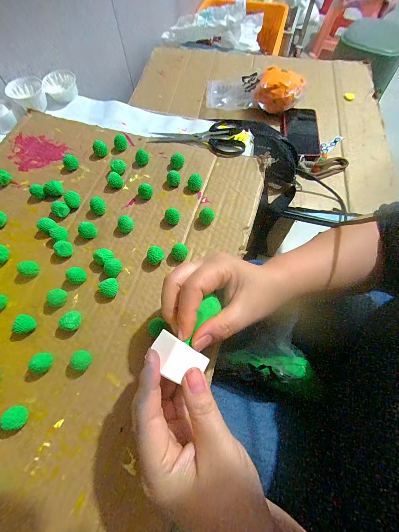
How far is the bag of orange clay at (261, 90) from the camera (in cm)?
59.8
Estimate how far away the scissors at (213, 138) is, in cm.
37.5
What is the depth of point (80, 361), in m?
0.23
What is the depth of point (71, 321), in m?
0.24
